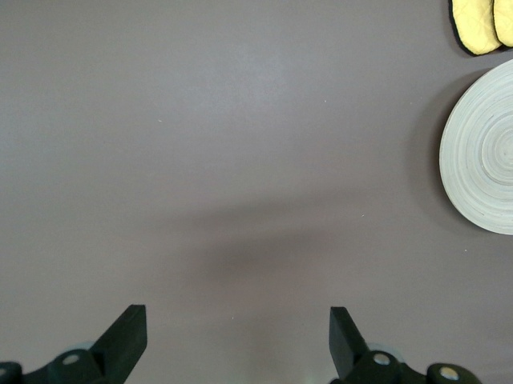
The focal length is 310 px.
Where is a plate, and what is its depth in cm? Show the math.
Position in the image: (476, 147)
Endpoints: (476, 81), (476, 224)
Size in pixels = 224 − 81 = 143 px
Actual size ≈ 24.7 cm
Distance = focal length × actual size / size in pixels = 310 × 24.7 / 143 = 53.5 cm
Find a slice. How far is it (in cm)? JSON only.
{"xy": [473, 15], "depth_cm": 48.1}
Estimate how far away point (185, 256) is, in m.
0.568
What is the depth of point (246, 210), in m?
0.552
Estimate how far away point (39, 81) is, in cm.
50.6
